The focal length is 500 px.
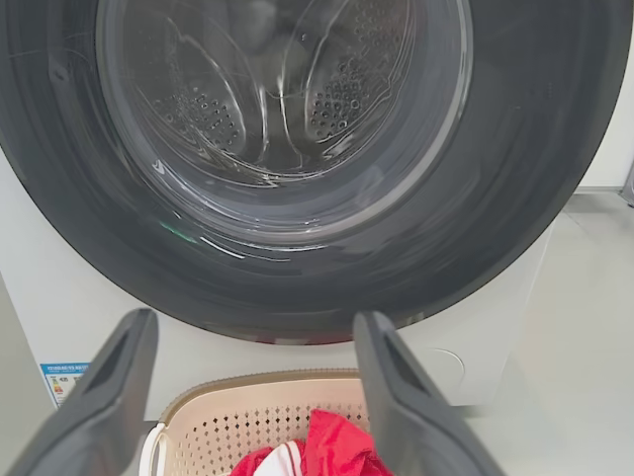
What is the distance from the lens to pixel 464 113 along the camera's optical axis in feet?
1.404

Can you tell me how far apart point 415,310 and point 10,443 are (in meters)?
0.548

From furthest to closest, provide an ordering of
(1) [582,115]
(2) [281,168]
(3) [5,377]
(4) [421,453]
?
(3) [5,377]
(2) [281,168]
(1) [582,115]
(4) [421,453]

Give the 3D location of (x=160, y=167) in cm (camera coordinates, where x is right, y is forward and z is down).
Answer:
(-15.1, 47.1, -6.7)

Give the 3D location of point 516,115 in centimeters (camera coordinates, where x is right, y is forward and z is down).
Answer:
(15.3, 40.4, -9.3)

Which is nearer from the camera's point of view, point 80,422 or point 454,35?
point 80,422

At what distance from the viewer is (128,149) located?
1.479ft

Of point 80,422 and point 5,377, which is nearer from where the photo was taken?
point 80,422

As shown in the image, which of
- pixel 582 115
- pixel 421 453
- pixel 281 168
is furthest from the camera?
pixel 281 168

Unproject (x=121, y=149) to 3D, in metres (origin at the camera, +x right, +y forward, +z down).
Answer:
(-0.177, 0.440, -0.080)

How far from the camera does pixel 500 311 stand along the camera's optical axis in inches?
22.98

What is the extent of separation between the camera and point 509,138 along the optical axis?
1.346 feet

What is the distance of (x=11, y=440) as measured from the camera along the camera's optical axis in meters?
0.595

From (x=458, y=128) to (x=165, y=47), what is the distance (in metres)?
0.259

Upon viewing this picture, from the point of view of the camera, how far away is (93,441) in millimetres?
72

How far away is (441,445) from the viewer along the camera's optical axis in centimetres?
6.8

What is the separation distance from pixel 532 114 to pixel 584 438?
1.621 ft

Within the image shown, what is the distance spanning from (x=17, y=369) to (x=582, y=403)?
33.46 inches

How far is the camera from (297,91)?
0.465 m

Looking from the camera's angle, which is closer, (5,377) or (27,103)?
(27,103)

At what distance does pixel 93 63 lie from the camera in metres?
0.411

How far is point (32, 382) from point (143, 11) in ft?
1.871

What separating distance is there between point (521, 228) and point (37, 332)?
1.641ft
